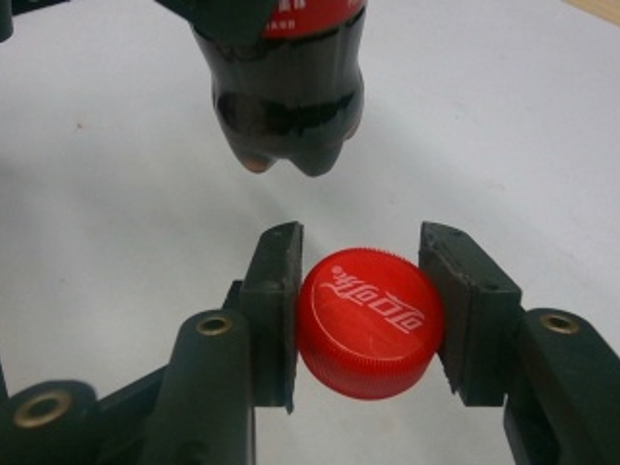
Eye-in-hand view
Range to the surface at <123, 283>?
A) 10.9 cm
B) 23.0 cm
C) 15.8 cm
B
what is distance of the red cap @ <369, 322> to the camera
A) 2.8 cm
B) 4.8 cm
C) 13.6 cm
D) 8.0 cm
D
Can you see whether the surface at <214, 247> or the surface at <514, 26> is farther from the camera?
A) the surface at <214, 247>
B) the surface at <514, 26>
B
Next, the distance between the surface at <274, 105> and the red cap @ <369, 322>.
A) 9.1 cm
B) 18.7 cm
A
